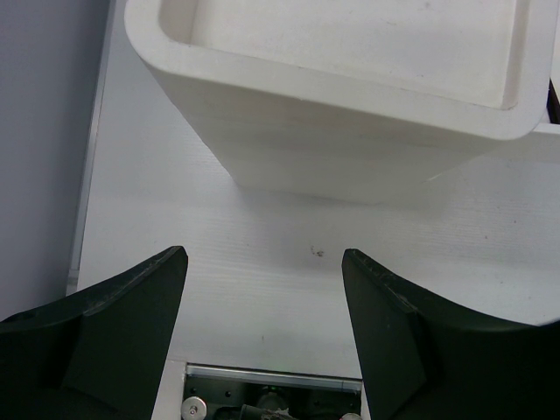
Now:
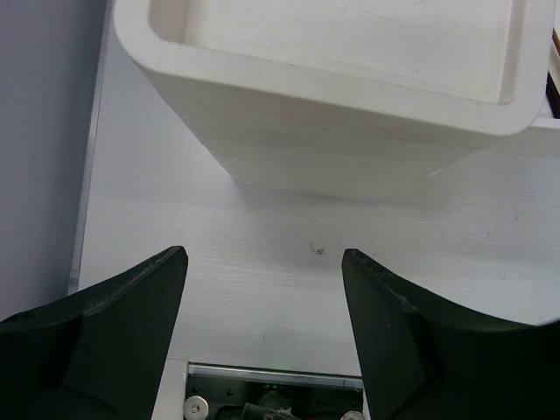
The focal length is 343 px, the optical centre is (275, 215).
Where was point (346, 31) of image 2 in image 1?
[352, 35]
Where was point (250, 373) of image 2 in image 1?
[249, 374]
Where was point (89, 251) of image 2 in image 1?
[89, 251]
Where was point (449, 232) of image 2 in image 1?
[448, 235]
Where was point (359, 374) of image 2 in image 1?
[358, 375]
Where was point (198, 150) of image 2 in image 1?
[199, 150]
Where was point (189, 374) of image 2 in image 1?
[187, 375]
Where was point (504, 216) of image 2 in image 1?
[502, 220]
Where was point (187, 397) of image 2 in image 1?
[185, 398]
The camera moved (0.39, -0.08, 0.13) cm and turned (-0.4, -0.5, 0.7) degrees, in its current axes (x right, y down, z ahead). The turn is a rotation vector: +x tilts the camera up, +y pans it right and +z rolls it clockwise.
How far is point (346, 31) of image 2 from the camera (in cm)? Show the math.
Same point in image 1: (352, 35)
Lens distortion: small
Without the rotation = (352, 35) rotated by (0.4, 0.5, -0.7) degrees = (353, 31)
Parallax in x = 353 - 346 = 7 px, too small to triangulate
Depth by eye ~ 16.9 cm
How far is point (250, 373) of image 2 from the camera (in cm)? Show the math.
Same point in image 1: (249, 374)
Lens distortion: small
Without the rotation = (249, 374) rotated by (0.4, 0.5, -0.7) degrees = (254, 371)
Parallax in x = 254 - 250 = 4 px, too small to triangulate
Depth by eye ~ 38.9 cm
